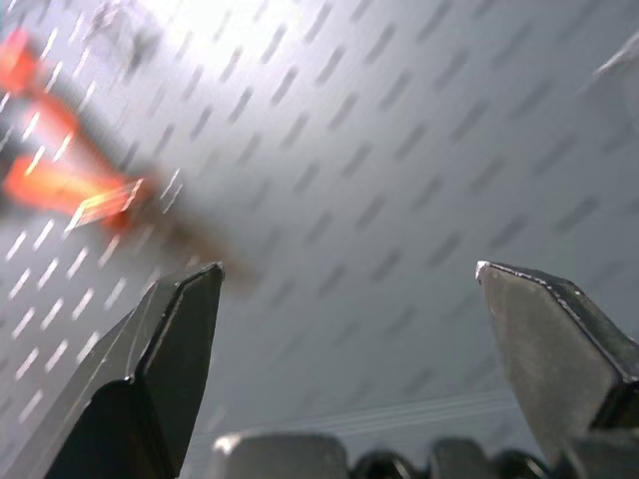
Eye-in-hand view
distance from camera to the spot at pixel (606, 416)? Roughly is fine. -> Around 6 centimeters.
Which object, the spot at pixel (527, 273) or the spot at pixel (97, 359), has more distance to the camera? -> The spot at pixel (527, 273).
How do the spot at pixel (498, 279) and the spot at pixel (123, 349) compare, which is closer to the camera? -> The spot at pixel (123, 349).
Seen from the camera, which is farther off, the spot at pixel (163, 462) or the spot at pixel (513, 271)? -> The spot at pixel (513, 271).
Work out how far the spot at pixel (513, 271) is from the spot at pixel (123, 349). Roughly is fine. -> Around 8 centimeters.
